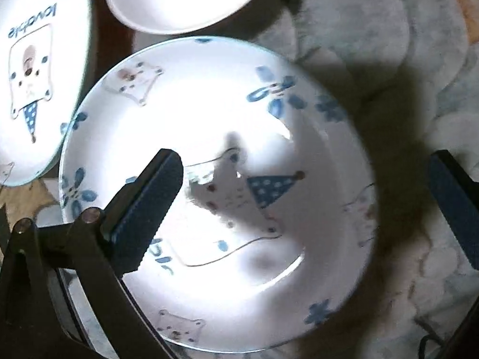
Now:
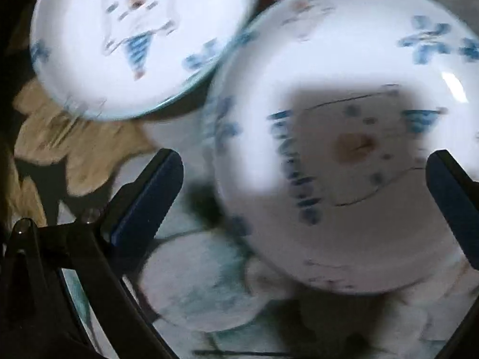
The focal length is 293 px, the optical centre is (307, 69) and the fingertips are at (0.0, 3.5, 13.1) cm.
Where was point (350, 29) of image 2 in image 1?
[186, 89]
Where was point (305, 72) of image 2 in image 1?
[146, 139]
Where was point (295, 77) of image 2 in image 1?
[137, 144]
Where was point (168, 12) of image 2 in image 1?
[48, 79]
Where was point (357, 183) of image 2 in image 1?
[203, 247]
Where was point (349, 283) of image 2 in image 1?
[192, 336]
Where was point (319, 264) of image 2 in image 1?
[171, 315]
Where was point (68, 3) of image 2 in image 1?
out of view
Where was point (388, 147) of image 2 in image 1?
[232, 215]
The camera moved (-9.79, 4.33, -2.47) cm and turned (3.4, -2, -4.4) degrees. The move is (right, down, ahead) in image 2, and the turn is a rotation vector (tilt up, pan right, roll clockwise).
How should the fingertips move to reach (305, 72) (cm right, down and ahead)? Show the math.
Match in image 1: (146, 139)
Lens distortion: too large to triangulate
Estimated depth: about 18.4 cm
Right of the camera = (x - centre x) * depth / focal length = (305 - 307) * 18.4 / 293 = -0.1 cm
Down from the camera = (y - centre y) * depth / focal length = (72 - 69) * 18.4 / 293 = 0.2 cm
From the fingertips = (right, down, depth) - fingertips = (-0.1, 0.2, 18.4) - (0.0, 3.5, 13.1) = (-0.1, -3.3, 5.3) cm
Would closing now pinch that exact spot? no
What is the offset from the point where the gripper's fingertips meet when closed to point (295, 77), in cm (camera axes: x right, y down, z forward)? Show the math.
Match in image 1: (137, 144)
Lens distortion: too large to triangulate
Estimated depth: about 18.2 cm
Right of the camera = (x - centre x) * depth / focal length = (295 - 307) * 18.2 / 293 = -0.7 cm
Down from the camera = (y - centre y) * depth / focal length = (77 - 69) * 18.2 / 293 = 0.5 cm
From the fingertips = (right, down, depth) - fingertips = (-0.7, 0.5, 18.2) - (0.0, 3.5, 13.1) = (-0.7, -3.0, 5.1) cm
Would closing now pinch that exact spot? no
